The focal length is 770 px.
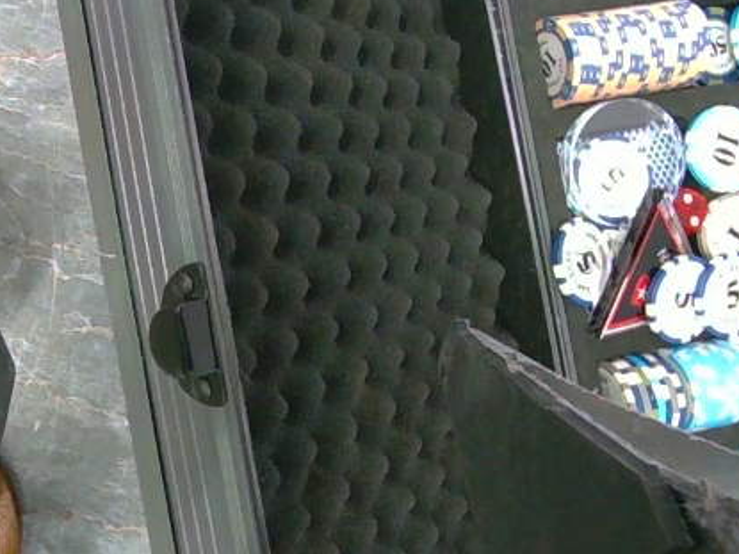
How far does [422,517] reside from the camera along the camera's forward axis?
0.280 m

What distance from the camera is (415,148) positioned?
31.8 centimetres

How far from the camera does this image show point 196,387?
178 millimetres

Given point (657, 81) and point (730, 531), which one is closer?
point (730, 531)

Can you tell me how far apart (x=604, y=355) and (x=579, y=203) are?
68 mm

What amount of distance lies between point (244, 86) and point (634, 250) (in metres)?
0.206

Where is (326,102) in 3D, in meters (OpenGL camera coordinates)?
(-0.016, 0.061, -0.270)

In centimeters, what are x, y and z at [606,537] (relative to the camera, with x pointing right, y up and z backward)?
(2.6, -2.9, -9.3)

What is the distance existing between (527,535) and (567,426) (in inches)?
0.87

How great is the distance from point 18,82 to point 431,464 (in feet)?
0.798

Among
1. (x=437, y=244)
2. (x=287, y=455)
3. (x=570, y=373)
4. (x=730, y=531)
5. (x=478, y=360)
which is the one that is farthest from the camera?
(x=570, y=373)

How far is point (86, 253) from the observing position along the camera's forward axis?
0.338m

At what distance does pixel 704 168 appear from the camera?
38.1 cm

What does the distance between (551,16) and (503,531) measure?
0.288 meters

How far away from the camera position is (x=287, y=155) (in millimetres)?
246

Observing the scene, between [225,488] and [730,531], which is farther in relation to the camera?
[225,488]

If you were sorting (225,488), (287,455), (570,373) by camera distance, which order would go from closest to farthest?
(225,488), (287,455), (570,373)

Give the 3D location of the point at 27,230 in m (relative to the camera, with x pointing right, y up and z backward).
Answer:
(-0.155, 0.021, -0.329)

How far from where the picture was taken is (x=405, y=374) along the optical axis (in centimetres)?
28.6

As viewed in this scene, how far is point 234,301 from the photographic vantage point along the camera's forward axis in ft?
0.692

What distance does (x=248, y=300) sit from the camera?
21.6 centimetres

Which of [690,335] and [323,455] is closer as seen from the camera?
[323,455]

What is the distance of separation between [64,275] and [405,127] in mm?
165
